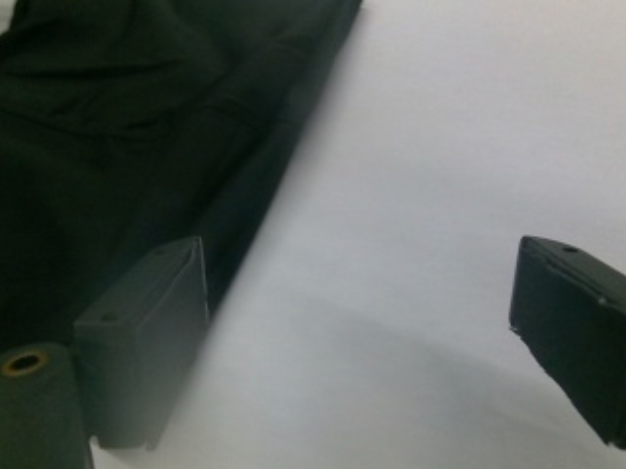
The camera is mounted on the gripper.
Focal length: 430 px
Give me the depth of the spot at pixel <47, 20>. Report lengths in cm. about 26.0 cm
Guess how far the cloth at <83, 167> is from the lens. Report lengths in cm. about 19.6 cm
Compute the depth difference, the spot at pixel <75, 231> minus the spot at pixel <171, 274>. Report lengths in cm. about 9.3 cm
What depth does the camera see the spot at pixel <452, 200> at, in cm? about 16.3 cm
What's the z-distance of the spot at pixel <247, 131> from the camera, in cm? about 18.8 cm
